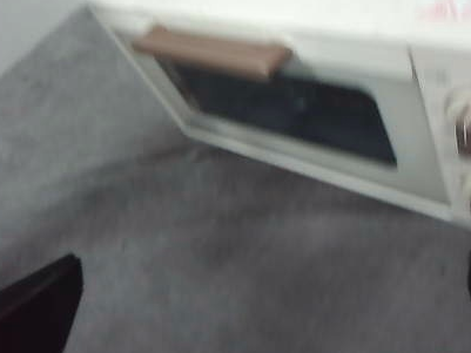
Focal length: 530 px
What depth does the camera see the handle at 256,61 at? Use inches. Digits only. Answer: 12.7
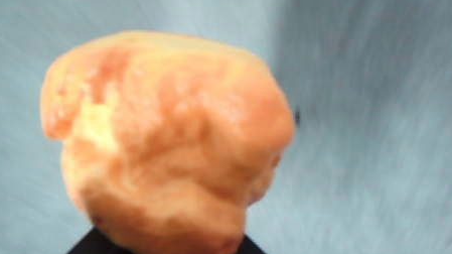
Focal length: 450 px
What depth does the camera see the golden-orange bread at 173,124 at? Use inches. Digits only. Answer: 3.1
